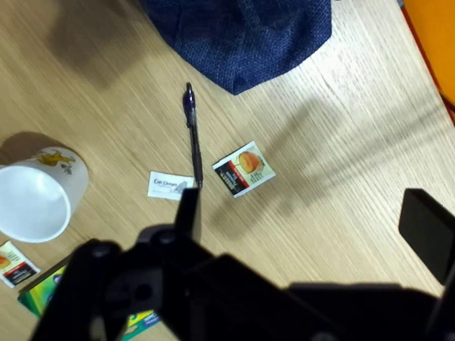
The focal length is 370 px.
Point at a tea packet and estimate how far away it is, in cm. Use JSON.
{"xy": [245, 169], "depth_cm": 48.4}
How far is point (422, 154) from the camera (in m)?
0.48
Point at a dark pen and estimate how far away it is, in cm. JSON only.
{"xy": [193, 133], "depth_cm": 46.4}
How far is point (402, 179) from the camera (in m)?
0.49
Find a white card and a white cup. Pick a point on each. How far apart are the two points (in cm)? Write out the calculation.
White card: at (168, 185), depth ~ 49.5 cm
White cup: at (29, 202), depth ~ 45.7 cm
Gap in the image plane ~ 16.6 cm
Depth gap = 49.5 - 45.7 = 3.8 cm
Straight-line distance = sqrt(gap in the image plane**2 + depth gap**2) = sqrt(16.6**2 + 3.8**2) = 17.0 cm
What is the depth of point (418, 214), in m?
0.14
